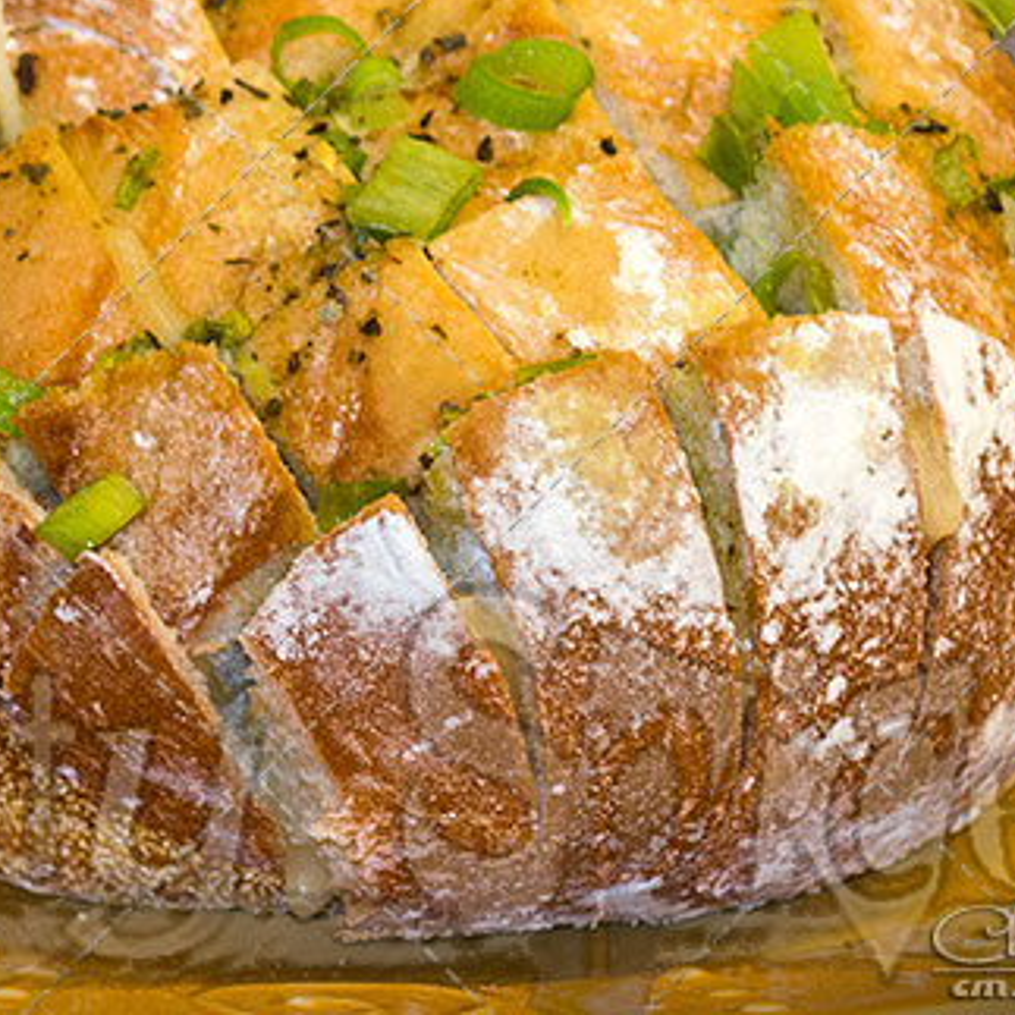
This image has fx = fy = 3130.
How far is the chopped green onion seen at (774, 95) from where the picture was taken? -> 37 cm
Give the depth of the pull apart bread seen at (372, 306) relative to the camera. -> 35 cm
